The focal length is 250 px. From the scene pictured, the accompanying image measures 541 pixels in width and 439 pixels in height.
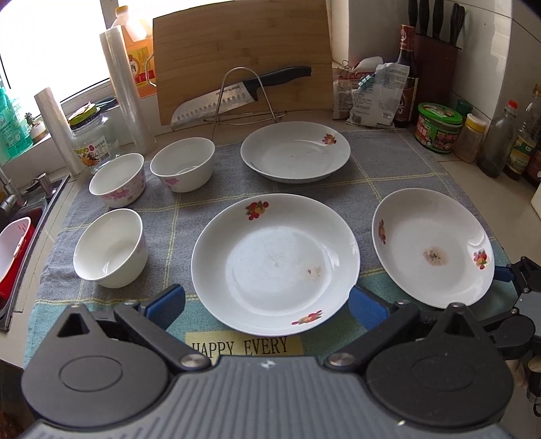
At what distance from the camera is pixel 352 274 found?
0.24m

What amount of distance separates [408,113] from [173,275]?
56.1cm

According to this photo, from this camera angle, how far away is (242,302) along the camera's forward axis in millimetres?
255

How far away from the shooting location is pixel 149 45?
393mm

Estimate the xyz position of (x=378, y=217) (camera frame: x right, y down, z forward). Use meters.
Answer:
(0.135, -0.011, 0.286)

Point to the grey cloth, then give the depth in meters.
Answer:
(415, 169), 0.387 meters

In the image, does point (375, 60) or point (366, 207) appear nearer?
point (366, 207)

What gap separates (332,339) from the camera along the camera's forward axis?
0.23m

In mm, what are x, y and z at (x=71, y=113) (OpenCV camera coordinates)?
(-590, -341, 525)

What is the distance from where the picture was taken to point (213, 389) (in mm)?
48

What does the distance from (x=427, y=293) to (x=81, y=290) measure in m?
0.45

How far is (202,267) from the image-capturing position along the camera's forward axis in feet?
0.87

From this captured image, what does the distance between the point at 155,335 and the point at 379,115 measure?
1.786 ft

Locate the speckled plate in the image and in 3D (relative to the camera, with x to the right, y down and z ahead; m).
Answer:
[432,247], at (0.215, 0.026, 0.277)

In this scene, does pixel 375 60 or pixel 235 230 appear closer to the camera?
pixel 235 230

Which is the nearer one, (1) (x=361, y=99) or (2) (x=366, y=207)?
(2) (x=366, y=207)

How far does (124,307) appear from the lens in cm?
8.5

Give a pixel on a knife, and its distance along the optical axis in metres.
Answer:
(236, 93), 0.426 metres

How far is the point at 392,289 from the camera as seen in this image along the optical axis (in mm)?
254

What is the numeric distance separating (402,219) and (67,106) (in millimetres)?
884
